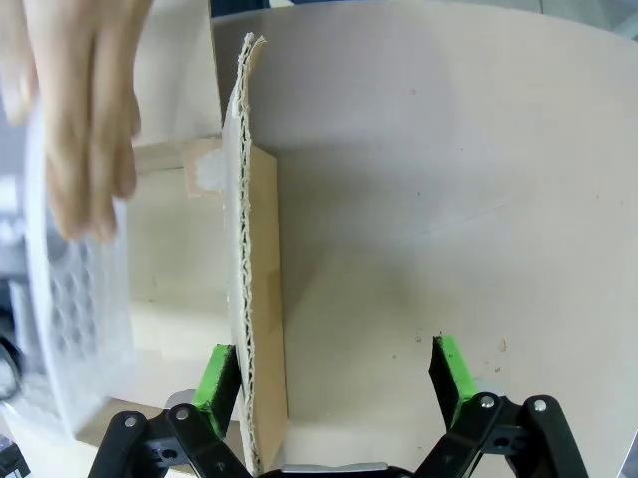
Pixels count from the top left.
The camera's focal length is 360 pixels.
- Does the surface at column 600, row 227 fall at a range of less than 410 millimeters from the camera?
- yep
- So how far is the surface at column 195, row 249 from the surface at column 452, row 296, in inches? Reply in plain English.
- As the crow flies, the surface at column 195, row 249 to the surface at column 452, row 296 is 9.0 inches.
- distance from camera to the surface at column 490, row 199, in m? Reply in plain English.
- The distance from the camera to the surface at column 490, row 199 is 0.272 meters.
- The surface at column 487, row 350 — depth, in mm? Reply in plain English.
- The surface at column 487, row 350 sits 279 millimeters from the camera.
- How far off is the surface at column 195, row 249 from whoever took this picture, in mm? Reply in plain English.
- The surface at column 195, row 249 appears at a camera distance of 313 millimeters.
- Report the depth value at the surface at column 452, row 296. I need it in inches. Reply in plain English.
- From where the picture was taken, the surface at column 452, row 296 is about 11.1 inches away.
